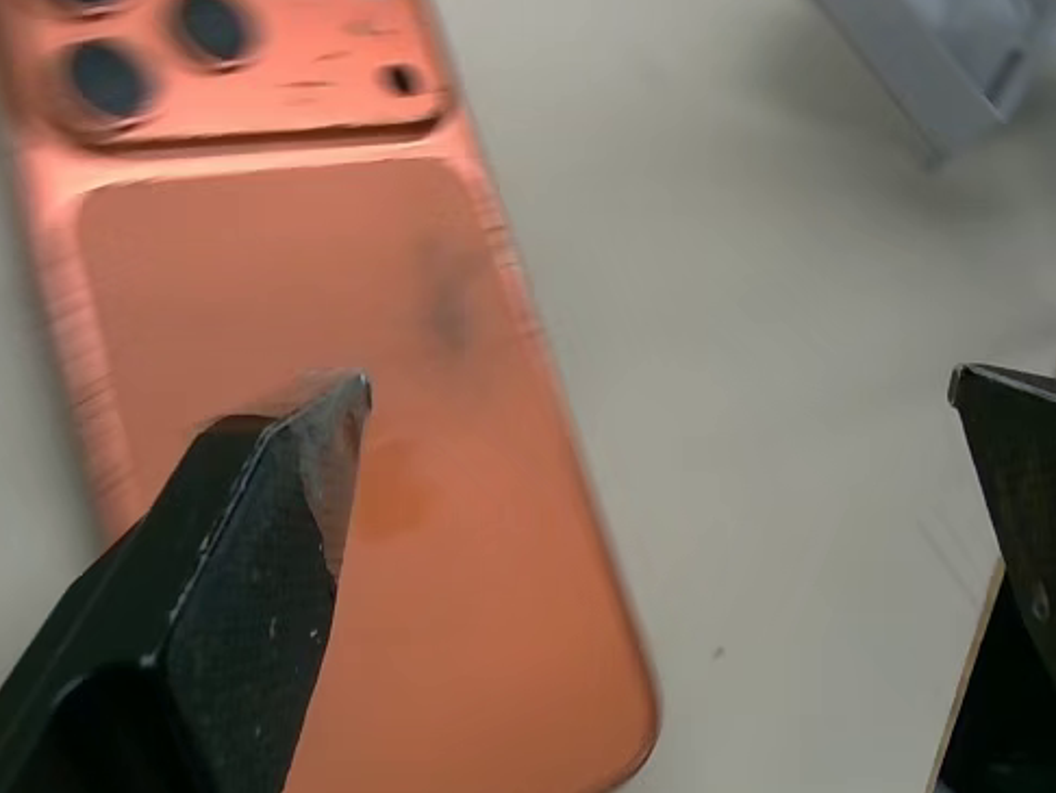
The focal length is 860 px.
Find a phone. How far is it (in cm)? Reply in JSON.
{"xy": [261, 207], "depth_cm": 13.3}
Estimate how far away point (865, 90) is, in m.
0.223
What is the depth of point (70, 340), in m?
0.116
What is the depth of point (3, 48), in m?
0.119
